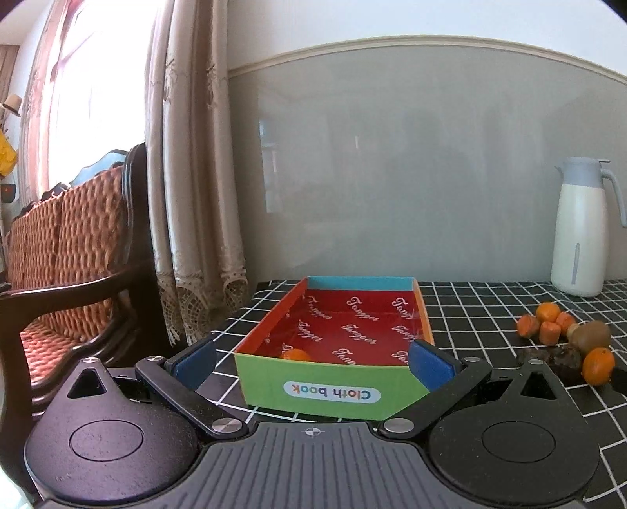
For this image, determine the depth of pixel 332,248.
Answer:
approximately 0.622 m
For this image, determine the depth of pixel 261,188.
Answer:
approximately 0.641 m
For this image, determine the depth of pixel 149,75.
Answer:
approximately 0.508 m
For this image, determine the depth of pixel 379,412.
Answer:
approximately 0.208 m
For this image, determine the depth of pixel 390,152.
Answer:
approximately 0.540 m
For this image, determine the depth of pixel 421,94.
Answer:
approximately 0.490 m
